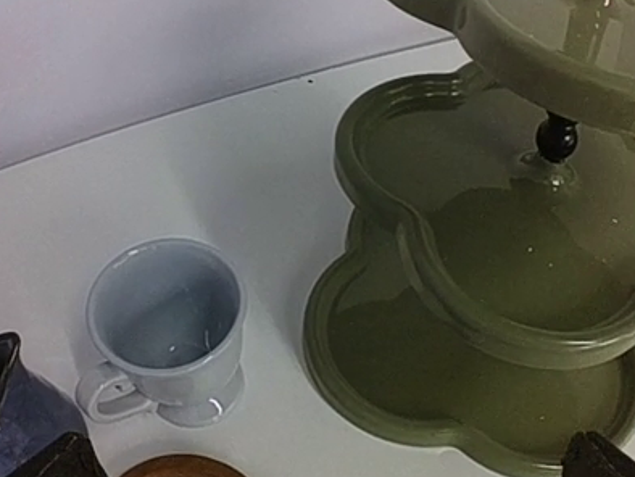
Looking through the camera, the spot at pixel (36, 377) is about 29 cm away.
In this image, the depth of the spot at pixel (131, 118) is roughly 55 cm.
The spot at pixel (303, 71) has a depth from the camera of 62 cm.
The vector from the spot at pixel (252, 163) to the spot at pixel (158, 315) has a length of 21 cm.
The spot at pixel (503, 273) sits 25 cm from the camera.
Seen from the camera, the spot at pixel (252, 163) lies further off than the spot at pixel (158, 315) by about 17 cm.
